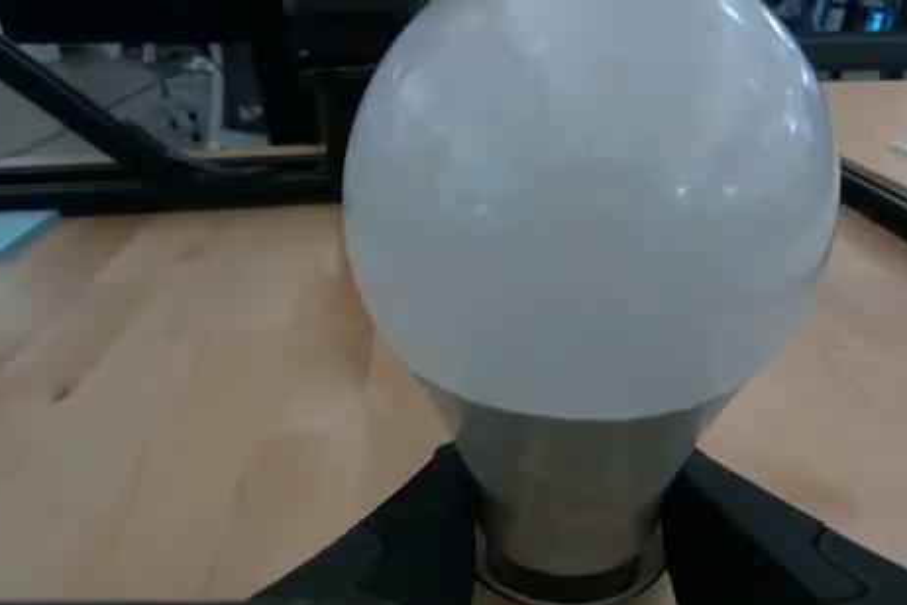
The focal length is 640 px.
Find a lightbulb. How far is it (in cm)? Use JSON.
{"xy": [591, 164], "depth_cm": 5.8}
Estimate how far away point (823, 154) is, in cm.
6.4
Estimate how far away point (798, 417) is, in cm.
26.6
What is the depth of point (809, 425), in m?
0.261
